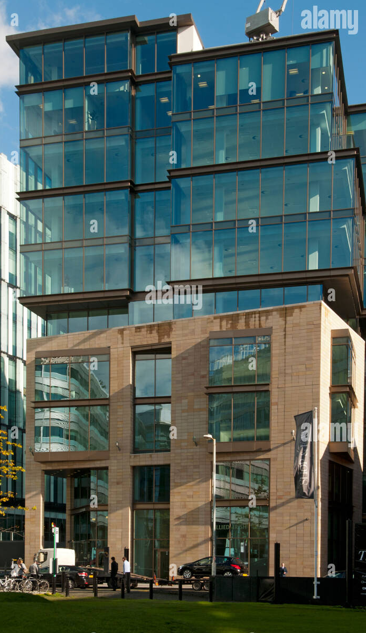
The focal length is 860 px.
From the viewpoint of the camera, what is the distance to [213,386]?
51724mm

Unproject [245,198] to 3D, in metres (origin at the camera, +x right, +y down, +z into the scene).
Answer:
(4.06, -7.60, 55.55)

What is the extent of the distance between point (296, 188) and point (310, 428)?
19.3 meters

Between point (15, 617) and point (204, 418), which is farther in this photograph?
point (204, 418)

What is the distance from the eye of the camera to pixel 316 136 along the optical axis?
54.1 meters

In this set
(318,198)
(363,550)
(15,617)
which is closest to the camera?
(15,617)

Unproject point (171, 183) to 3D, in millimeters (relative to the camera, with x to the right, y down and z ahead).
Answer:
(-787, -8951, 58065)

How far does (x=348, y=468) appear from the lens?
55827 mm

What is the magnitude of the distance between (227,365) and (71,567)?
15.1 metres

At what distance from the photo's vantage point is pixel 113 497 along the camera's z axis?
180 ft

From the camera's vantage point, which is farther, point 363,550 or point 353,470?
point 353,470

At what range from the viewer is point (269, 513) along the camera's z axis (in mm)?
48664

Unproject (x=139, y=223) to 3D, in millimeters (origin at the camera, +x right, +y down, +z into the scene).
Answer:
(-3074, -6497, 60124)

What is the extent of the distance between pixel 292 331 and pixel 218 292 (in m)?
7.05

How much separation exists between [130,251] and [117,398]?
1035 cm

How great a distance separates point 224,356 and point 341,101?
70.1ft

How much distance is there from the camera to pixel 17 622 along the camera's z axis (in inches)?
690

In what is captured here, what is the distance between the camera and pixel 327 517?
161 ft

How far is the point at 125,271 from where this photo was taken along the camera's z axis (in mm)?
58163

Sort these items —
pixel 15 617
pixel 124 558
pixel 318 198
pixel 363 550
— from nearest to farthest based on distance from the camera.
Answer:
pixel 15 617 < pixel 363 550 < pixel 124 558 < pixel 318 198

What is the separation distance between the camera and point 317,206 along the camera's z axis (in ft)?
176

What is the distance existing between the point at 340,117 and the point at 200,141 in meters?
9.83

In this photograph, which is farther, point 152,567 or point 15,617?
point 152,567
